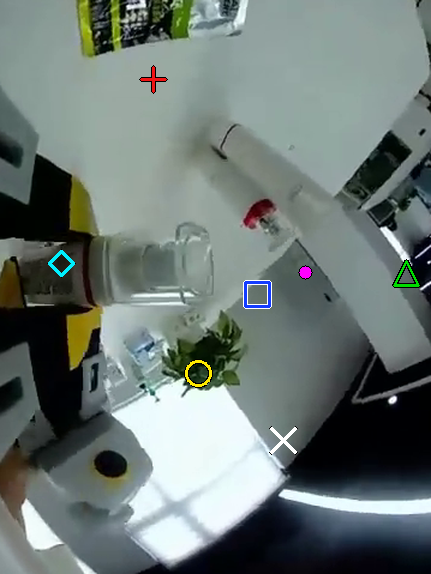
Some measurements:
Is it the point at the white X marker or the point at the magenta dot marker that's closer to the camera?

Looks like the point at the white X marker.

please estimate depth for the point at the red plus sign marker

0.17 m.

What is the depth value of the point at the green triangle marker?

Estimated at 2.45 m.

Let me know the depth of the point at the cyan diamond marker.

It's 0.09 m away.

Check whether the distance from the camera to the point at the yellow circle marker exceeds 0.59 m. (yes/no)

Yes.

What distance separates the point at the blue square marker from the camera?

I'd say 3.13 m.

